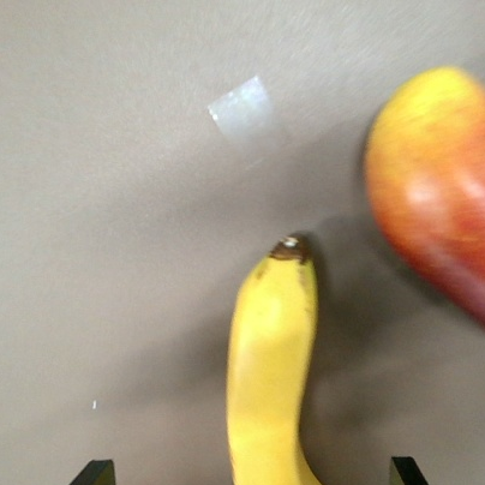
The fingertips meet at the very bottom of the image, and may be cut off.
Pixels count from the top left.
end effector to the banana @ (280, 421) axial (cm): 4.0
